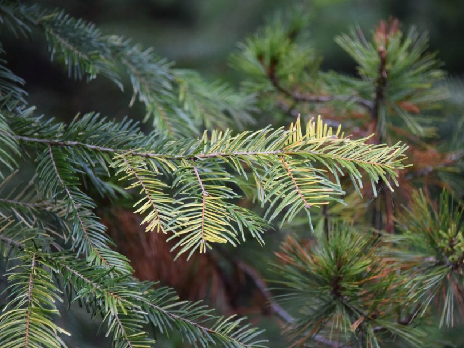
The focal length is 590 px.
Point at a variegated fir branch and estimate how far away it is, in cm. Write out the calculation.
Location: (237, 155)
Edges: (15, 137), (404, 166)
Apparent span = sqrt((404 - 15)^2 + (166 - 137)^2) = 390 px
True span ≈ 28.4 cm
Depth = focal length * true span / apparent span = 590 * 28.4 / 390 = 43.0 cm
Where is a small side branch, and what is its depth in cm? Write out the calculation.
Location: (294, 182)
Edges: (280, 155), (308, 208)
Apparent span = sqrt((308 - 280)^2 + (208 - 155)^2) = 60 px
True span ≈ 4.0 cm
Depth = focal length * true span / apparent span = 590 * 4.0 / 60 = 39.3 cm
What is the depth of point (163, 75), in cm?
62.4
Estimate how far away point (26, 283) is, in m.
0.414
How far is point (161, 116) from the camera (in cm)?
58.0
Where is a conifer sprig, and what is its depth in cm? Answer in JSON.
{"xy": [455, 257], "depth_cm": 48.4}
